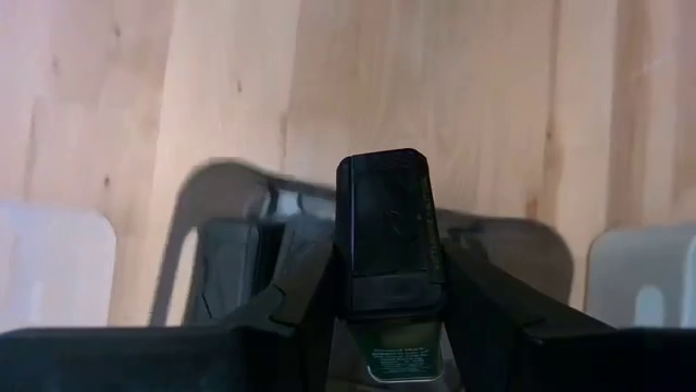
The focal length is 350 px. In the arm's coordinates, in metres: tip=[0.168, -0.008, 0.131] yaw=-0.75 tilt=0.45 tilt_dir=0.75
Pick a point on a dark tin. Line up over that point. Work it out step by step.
Dark tin: pixel (383, 212)
Spot straight below the gripper: (383, 261)
Gap right in the image ≈ -0.001 m
Gap up in the image ≈ 0.014 m
Image right, in the arm's axes = (cos(yaw), sin(yaw)) = (cos(-0.75), sin(-0.75)) = (0.732, -0.682)
Image up, in the arm's axes = (-sin(yaw), cos(yaw)) = (0.682, 0.732)
Move = gap right × image right + gap up × image up = -0.001 × (0.732, -0.682) + 0.014 × (0.682, 0.732) = (0.009, 0.011) m
Goal = tip + move = (0.168, -0.008) + (0.009, 0.011) = (0.177, 0.003) m
Distance to move = √(0.009² + 0.011²) = 0.014 m
Lined up before moving (within 0.02 m)? 0.014 < 0.02, so yes
